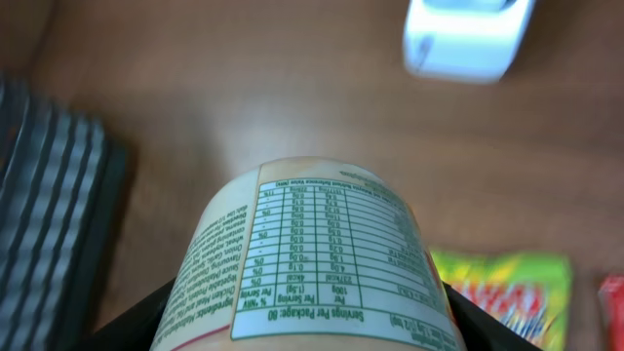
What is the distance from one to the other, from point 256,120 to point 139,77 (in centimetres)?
24.6

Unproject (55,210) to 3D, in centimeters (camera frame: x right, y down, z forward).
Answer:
(-29.7, 4.2, 36.6)

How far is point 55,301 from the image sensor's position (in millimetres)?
381

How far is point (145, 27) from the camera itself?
0.523 meters

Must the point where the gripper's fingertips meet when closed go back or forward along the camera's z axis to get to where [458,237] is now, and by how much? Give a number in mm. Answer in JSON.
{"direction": "forward", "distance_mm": 183}

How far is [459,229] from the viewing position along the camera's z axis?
279mm

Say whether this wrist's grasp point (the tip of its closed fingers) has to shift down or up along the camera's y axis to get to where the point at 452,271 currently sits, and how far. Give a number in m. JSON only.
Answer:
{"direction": "down", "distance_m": 0.044}

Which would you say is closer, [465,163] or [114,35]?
[465,163]

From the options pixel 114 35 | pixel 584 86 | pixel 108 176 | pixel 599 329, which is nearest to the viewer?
pixel 599 329

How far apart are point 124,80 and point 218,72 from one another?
193mm

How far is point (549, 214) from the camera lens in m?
0.256

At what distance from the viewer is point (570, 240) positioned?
9.74 inches

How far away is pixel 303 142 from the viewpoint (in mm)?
358

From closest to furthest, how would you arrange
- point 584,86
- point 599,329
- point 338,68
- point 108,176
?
point 599,329, point 584,86, point 338,68, point 108,176

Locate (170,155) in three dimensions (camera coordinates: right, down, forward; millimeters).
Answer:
(-191, -26, 432)

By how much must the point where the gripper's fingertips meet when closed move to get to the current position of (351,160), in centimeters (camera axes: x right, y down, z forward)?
(4.4, -5.0, 23.7)

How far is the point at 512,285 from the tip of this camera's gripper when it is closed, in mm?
208

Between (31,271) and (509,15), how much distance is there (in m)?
0.531

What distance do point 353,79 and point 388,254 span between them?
315mm

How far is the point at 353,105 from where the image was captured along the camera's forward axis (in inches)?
13.60

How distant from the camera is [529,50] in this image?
11.45 inches

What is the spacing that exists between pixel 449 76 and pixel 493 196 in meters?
0.124

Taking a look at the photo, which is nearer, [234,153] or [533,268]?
[533,268]

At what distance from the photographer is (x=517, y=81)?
0.289 meters

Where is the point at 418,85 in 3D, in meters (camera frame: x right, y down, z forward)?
(0.112, -0.091, 0.323)

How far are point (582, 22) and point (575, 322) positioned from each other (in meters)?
0.254

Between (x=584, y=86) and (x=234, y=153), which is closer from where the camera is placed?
(x=584, y=86)
